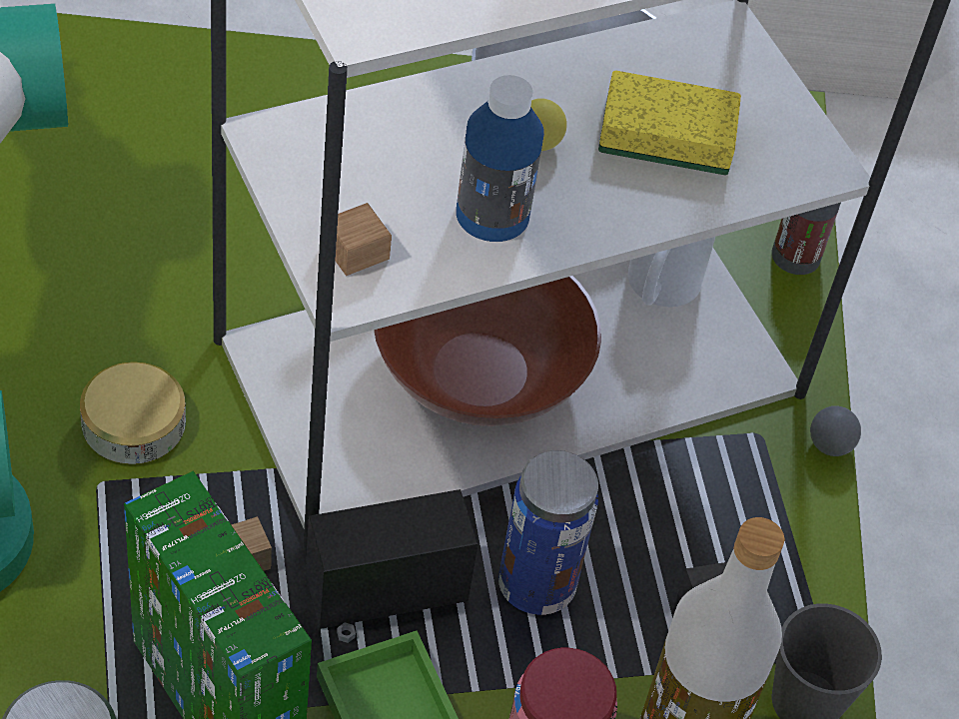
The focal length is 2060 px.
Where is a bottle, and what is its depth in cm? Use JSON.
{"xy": [722, 636], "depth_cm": 138.7}
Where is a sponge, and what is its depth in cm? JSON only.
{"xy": [670, 123], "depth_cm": 156.6}
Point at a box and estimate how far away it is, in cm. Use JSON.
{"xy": [210, 611], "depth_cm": 138.6}
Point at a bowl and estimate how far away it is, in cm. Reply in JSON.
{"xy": [497, 354], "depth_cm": 177.3}
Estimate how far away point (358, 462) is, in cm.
169.3
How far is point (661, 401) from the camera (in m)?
1.76
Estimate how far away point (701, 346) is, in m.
1.81
